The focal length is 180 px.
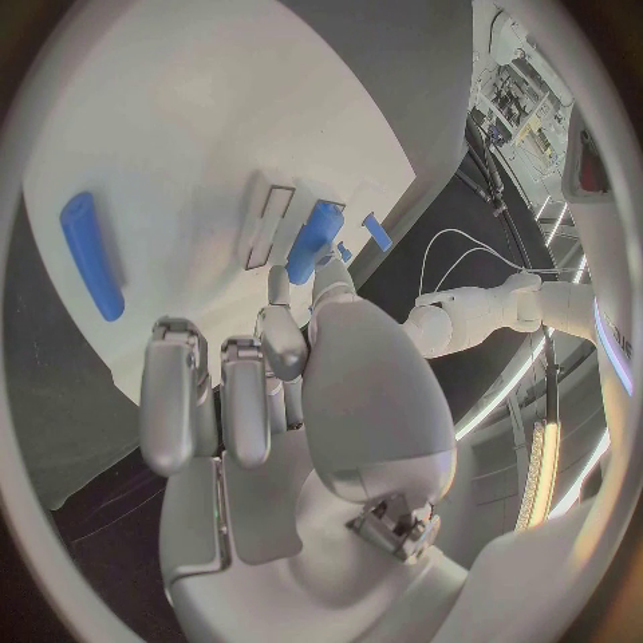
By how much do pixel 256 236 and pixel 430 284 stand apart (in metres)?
0.738

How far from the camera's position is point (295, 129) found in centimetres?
7.7

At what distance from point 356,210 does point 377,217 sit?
0.084m

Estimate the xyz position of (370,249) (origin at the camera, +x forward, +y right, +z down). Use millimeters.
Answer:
(405, 132, -135)

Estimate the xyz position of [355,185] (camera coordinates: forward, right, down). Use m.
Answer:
(0.157, 0.040, -0.107)

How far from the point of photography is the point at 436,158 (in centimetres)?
23.7

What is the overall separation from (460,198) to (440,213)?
98 millimetres

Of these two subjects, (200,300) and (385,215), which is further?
(385,215)

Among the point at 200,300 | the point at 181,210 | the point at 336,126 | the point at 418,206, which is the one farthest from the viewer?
the point at 418,206

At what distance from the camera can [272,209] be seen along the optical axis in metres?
0.098

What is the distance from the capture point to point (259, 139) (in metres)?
0.070

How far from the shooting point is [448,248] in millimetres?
558

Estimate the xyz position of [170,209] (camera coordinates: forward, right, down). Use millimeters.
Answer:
(63, -68, -42)

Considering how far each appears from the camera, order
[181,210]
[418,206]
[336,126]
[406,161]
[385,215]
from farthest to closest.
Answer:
[418,206]
[385,215]
[406,161]
[336,126]
[181,210]

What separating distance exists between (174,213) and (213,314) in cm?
9.6

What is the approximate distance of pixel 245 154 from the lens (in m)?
0.072

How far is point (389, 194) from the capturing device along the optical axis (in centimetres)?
22.6

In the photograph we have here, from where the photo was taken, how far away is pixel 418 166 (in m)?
0.218

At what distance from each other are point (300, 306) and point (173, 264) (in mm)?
242

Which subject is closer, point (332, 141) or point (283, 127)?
point (283, 127)

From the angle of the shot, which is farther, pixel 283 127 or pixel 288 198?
pixel 288 198

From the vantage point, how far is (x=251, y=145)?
0.070m

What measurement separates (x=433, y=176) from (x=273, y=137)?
16.17 inches
